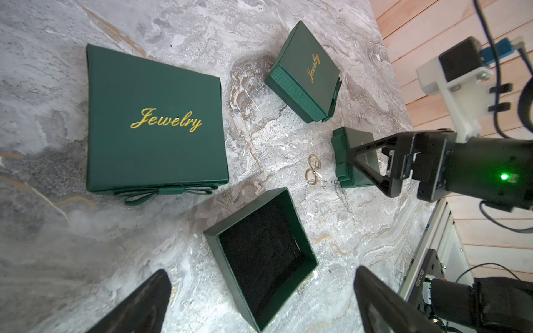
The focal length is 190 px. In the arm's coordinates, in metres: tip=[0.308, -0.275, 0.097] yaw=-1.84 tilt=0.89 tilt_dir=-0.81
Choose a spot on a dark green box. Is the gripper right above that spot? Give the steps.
Dark green box: pixel (158, 147)
Where the gripper would land: (220, 259)
Offset right in the picture ≈ -0.051 m
Offset up in the picture ≈ 0.069 m
Picture right, in the arm's axes = (cos(yaw), sin(yaw)) = (cos(-1.84), sin(-1.84)) = (-0.266, -0.964)
Picture up, in the arm's axes = (-sin(yaw), cos(yaw)) = (0.964, -0.266)
Move = offset right × picture right + offset up × picture up = -0.051 × (-0.266, -0.964) + 0.069 × (0.964, -0.266) = (0.080, 0.031) m
New position = tip + move = (0.308, -0.275) + (0.080, 0.031) = (0.388, -0.244) m
Length of the move = √(0.080² + 0.031²) = 0.086 m
Lined up (within 0.02 m)? 0.086 ≥ 0.02, so no
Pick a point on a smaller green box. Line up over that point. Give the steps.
Smaller green box: pixel (348, 138)
Where the gripper would land: (220, 259)
Offset right in the picture ≈ 0.184 m
Offset up in the picture ≈ 0.135 m
Picture right, in the arm's axes = (cos(yaw), sin(yaw)) = (cos(-1.84), sin(-1.84)) = (-0.266, -0.964)
Picture up, in the arm's axes = (-sin(yaw), cos(yaw)) = (0.964, -0.266)
Move = offset right × picture right + offset up × picture up = 0.184 × (-0.266, -0.964) + 0.135 × (0.964, -0.266) = (0.081, -0.213) m
New position = tip + move = (0.308, -0.275) + (0.081, -0.213) = (0.389, -0.488) m
Length of the move = √(0.081² + (-0.213)²) = 0.228 m
Lined up before moving (within 0.02 m)? 0.228 ≥ 0.02, so no
